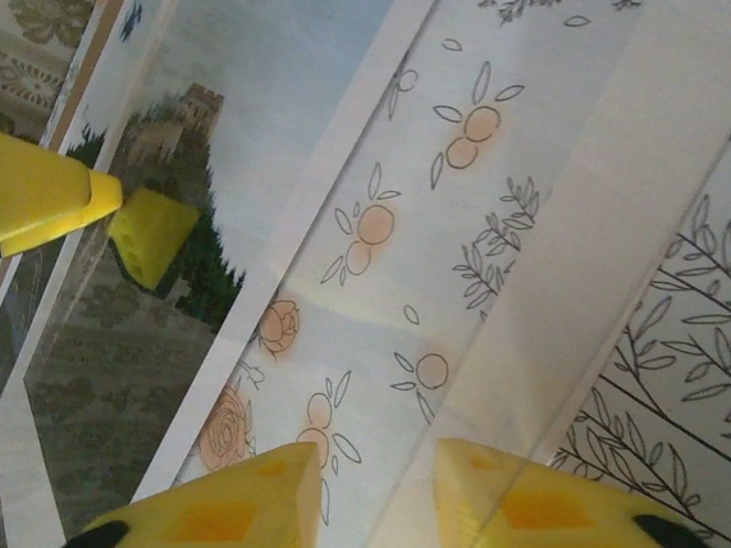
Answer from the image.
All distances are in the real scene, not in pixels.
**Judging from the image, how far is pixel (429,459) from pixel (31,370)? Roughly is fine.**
around 28 cm

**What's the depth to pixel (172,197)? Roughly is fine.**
around 22 cm

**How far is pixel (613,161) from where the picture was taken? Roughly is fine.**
around 9 cm

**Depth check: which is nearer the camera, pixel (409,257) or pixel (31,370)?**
pixel (409,257)

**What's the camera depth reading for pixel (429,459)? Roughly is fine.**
around 11 cm

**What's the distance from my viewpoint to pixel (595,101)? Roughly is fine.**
around 10 cm

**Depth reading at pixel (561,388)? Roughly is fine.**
around 9 cm

